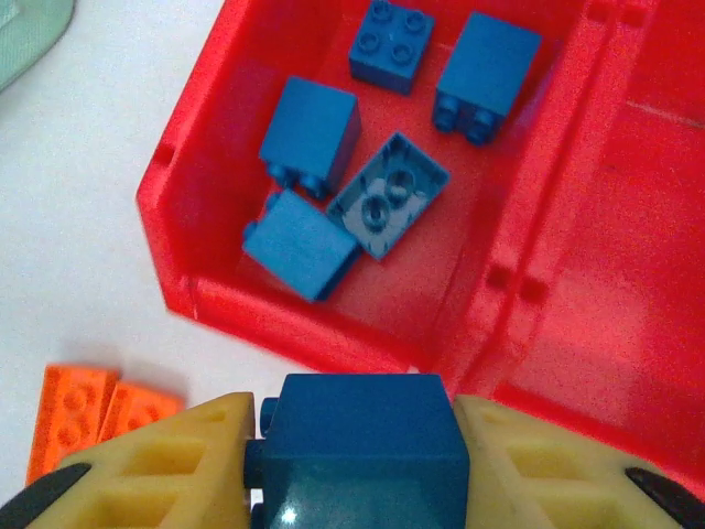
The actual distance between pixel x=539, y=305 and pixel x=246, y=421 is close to 8.4 centimetres.
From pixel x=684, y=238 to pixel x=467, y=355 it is 13.3 centimetres.
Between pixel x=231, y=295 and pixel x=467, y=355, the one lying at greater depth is pixel x=231, y=295.
